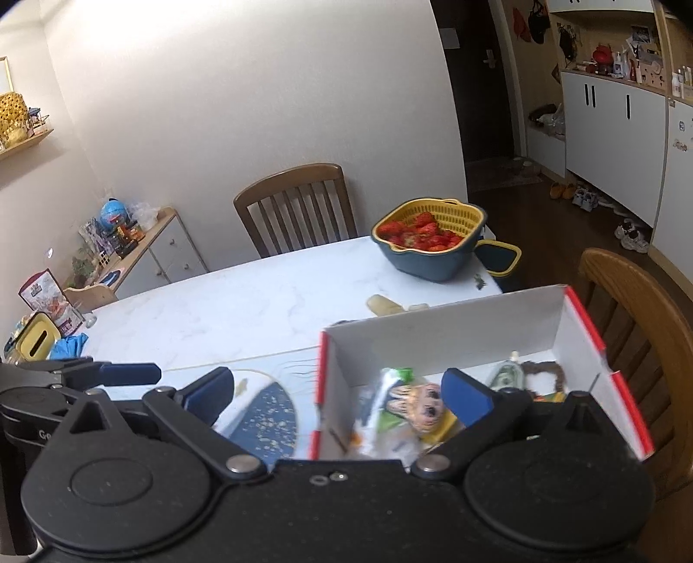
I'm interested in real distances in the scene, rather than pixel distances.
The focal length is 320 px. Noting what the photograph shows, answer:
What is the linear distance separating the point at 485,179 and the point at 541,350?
8.306 feet

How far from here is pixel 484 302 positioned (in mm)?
318

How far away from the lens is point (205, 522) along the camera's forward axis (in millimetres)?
39

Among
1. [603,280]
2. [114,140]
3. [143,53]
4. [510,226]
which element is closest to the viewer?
[603,280]

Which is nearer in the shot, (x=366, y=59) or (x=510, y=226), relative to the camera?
(x=366, y=59)

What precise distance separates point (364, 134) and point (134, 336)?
108.6cm

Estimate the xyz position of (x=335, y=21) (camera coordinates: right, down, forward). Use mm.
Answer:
(-15, -1026, 882)

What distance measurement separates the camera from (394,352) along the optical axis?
0.367 metres

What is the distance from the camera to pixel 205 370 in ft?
1.683

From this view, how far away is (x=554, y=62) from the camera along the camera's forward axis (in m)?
1.680

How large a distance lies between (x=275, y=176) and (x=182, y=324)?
0.781m

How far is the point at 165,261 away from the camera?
47.14 inches

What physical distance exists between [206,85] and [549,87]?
2754 mm

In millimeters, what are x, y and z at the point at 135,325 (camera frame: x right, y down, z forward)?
(-516, 76, 698)

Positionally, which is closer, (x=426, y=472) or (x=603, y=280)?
(x=426, y=472)

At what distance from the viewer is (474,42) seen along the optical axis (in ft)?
6.595

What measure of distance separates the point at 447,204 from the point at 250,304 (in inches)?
16.76

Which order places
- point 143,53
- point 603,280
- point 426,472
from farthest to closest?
point 143,53 > point 603,280 > point 426,472

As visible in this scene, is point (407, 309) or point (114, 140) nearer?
point (407, 309)

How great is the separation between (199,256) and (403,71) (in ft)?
4.086

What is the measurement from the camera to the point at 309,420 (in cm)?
39.2

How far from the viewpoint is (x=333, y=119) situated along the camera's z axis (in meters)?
1.139

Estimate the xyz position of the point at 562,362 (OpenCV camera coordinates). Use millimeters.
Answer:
(273, 81, 321)
